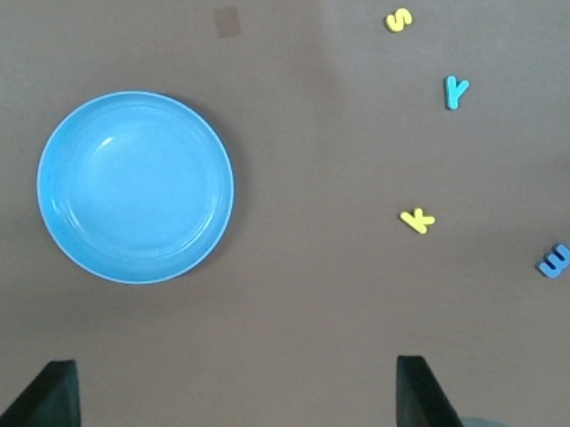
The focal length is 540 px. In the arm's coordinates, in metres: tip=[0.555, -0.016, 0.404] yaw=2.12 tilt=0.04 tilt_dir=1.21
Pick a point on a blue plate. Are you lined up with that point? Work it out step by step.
Blue plate: pixel (135, 171)
Spot straight below the gripper: (255, 176)
Error right in the image ≈ -0.125 m
Error up in the image ≈ 0.010 m
Image right, in the arm's axes = (cos(yaw), sin(yaw)) = (cos(2.12), sin(2.12)) = (-0.522, 0.853)
Image up, in the arm's axes = (-sin(yaw), cos(yaw)) = (-0.853, -0.522)
Move = error right * image right + error up * image up = -0.125 * (-0.522, 0.853) + 0.010 * (-0.853, -0.522) = (0.057, -0.112) m
Goal = tip + move = (0.555, -0.016) + (0.057, -0.112) = (0.612, -0.128) m
Distance to move = sqrt(0.057^2 + (-0.112)^2) = 0.126 m
Lined up (within 0.02 m)? 0.126 >= 0.02, so no
